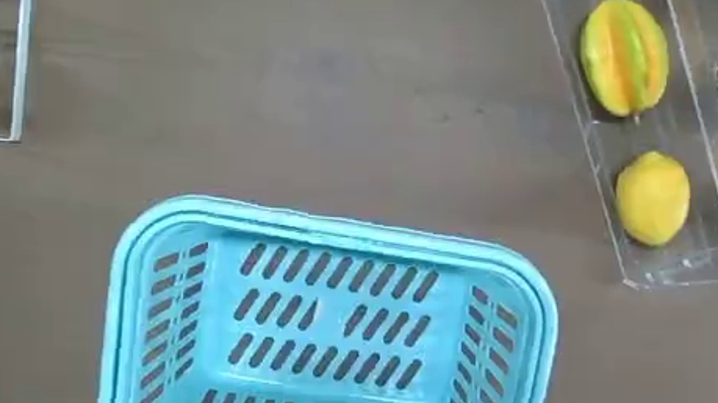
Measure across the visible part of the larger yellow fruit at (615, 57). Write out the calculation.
Real size ≈ 7.1 cm
Endpoints: (584, 68), (665, 41)
Size in the image = √((665 − 584)² + (68 − 41)²) = 85 px
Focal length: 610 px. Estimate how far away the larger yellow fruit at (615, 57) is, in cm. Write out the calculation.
Distance = focal length × real size / size in the image = 610 × 7.1 / 85 = 51.0 cm
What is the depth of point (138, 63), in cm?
57.4
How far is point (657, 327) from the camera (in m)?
0.62
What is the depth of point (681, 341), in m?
0.62
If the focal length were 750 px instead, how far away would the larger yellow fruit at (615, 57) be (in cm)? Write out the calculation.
Distance = focal length × real size / size in the image = 750 × 7.1 / 85 = 62.6 cm
